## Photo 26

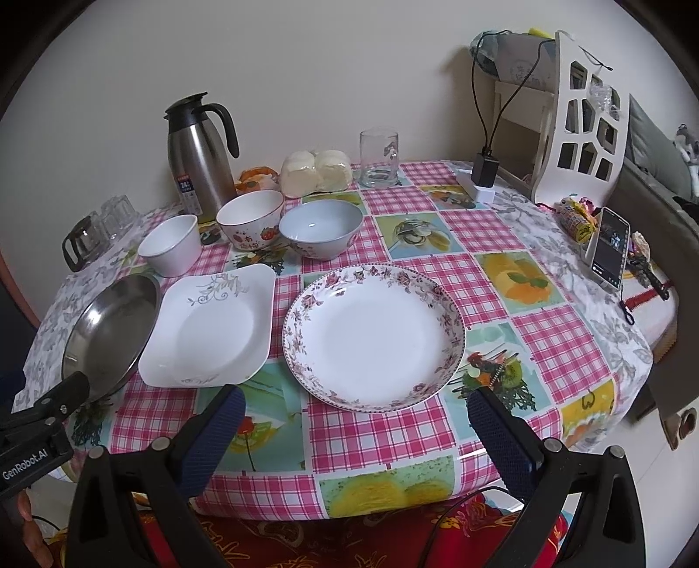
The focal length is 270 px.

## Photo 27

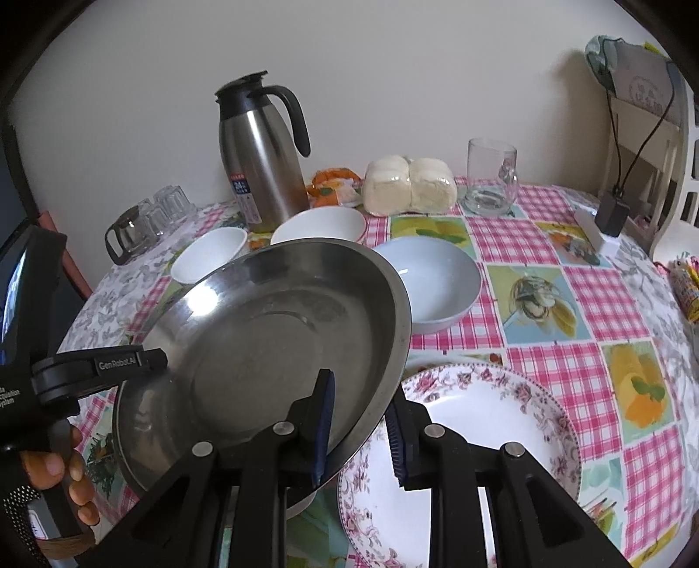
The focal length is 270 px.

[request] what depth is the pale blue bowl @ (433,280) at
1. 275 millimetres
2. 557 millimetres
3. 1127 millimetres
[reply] 1
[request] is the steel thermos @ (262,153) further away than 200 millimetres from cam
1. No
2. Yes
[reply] 2
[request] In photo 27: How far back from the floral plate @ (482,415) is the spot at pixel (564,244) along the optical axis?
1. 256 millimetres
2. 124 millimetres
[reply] 2
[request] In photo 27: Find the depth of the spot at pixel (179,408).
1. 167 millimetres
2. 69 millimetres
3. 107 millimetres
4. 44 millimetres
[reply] 1
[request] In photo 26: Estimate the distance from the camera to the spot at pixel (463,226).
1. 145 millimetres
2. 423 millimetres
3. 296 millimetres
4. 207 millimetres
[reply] 2
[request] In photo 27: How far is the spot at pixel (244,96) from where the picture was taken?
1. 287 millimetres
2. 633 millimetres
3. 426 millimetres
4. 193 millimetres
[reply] 1
